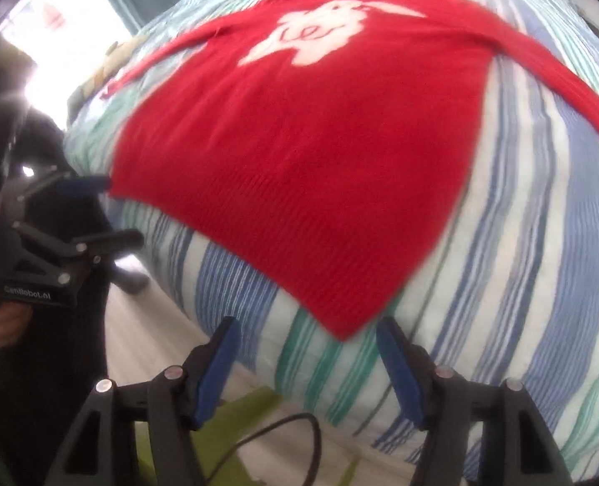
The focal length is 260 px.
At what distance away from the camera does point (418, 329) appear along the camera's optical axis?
0.11 m

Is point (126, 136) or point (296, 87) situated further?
point (126, 136)

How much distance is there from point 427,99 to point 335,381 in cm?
17.8

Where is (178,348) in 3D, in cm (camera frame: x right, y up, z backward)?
(-37.2, -31.7, -67.0)

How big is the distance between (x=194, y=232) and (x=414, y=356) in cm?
14.0

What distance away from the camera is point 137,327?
73.5 centimetres

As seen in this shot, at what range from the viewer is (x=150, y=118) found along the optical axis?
22.1 cm

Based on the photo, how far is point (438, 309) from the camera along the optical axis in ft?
0.34

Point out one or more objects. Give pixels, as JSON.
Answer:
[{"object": "black cable", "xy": [316, 447]}]

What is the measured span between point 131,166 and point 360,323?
0.792 ft

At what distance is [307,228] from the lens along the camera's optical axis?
131 millimetres

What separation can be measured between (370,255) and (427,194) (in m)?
0.04

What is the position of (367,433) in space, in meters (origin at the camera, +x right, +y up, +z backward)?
(0.039, -0.111, -0.116)

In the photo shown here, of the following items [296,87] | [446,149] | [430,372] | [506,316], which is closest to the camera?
[430,372]

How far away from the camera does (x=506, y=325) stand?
0.09 metres

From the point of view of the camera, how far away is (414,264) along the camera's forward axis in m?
0.11

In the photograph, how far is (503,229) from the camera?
10.1 centimetres

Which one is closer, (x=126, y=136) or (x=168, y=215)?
(x=168, y=215)
